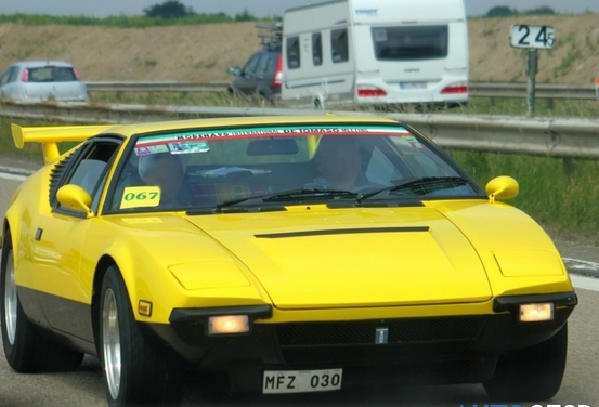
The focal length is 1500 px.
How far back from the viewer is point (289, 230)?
5.82m

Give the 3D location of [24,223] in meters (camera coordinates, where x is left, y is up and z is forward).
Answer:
(1.34, -0.10, 7.29)

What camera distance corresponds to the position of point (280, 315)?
5295mm

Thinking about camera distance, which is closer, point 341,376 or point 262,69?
point 341,376

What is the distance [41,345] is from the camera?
23.2ft

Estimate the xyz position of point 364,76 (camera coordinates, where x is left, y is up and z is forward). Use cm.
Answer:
(-121, 237, 2807)

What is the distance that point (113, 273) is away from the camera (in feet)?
19.0

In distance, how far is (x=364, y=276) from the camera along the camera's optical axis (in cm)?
544

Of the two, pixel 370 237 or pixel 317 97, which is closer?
pixel 370 237

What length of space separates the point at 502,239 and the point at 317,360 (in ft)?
3.10

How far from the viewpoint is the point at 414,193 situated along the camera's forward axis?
6.54 m

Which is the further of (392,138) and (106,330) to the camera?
(392,138)

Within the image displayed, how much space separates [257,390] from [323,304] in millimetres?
448

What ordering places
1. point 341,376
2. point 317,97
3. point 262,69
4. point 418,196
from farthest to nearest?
point 262,69, point 317,97, point 418,196, point 341,376

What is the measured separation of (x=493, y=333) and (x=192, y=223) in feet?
4.31

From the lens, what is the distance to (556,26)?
7514 cm

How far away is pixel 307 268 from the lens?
5.46 meters

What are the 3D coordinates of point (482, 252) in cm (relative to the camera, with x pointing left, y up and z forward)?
(-69, -19, 569)

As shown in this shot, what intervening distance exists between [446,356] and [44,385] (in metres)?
2.12

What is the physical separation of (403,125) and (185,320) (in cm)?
212

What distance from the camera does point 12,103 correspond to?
2385 cm

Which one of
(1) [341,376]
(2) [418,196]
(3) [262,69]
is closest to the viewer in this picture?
(1) [341,376]

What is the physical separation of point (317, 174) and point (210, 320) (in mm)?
1502
